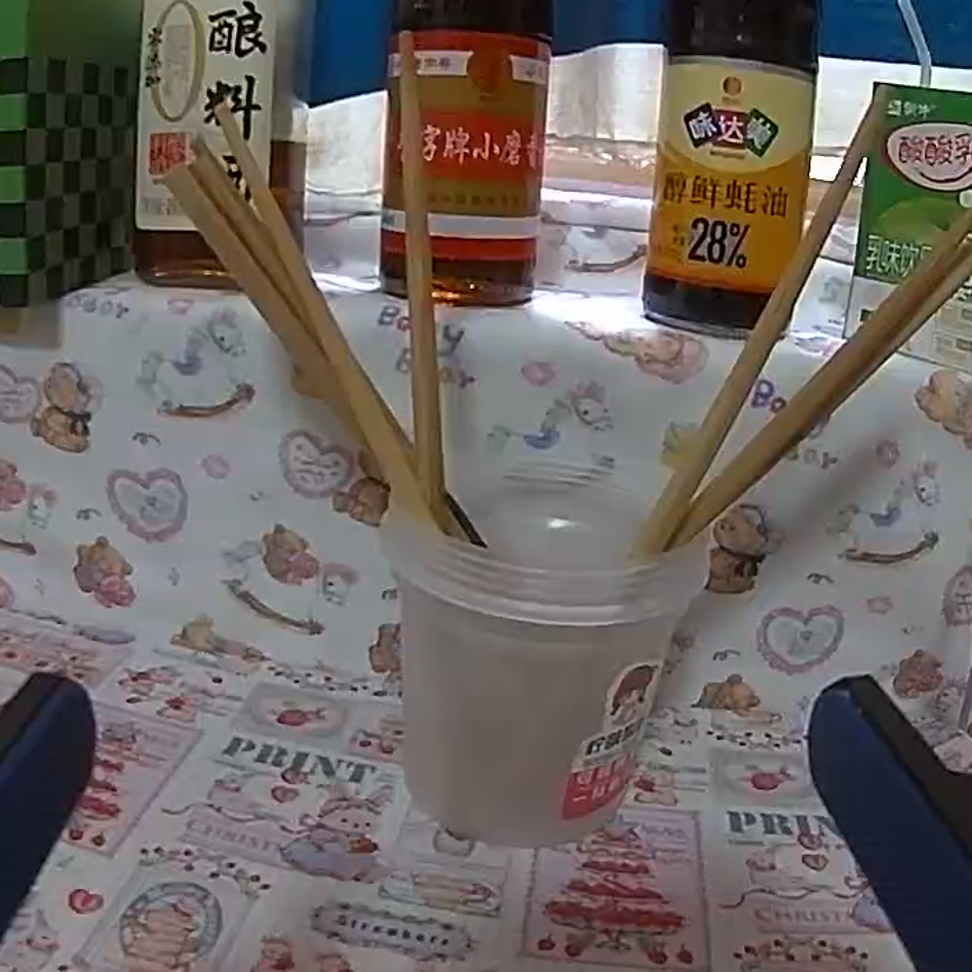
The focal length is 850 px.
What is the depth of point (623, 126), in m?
0.32
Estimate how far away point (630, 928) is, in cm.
20.7
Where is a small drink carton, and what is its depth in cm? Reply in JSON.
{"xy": [954, 148], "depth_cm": 26.6}
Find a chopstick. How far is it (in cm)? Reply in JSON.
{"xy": [954, 260], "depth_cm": 18.6}
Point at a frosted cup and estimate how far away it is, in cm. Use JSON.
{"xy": [532, 646], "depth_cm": 21.0}
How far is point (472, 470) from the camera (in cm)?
30.0
